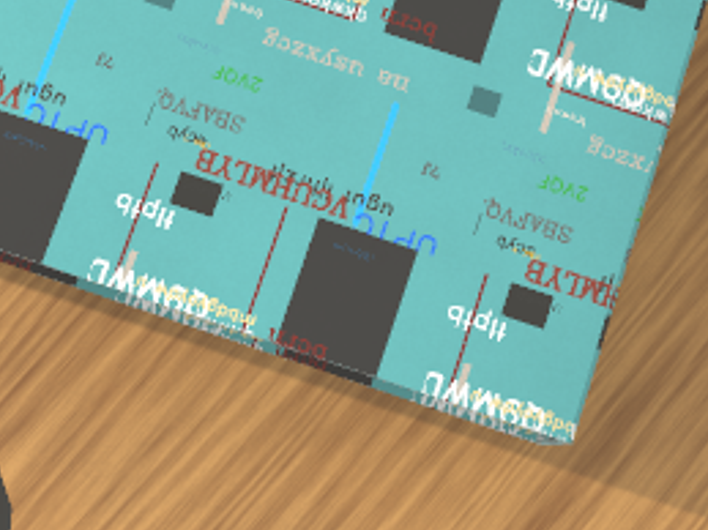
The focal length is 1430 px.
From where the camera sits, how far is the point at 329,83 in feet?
0.841

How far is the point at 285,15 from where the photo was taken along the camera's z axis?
0.846ft

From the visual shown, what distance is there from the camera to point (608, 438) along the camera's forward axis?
28.3cm

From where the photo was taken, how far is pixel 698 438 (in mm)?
283

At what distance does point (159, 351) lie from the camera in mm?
284

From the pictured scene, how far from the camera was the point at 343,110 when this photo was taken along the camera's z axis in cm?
25.6
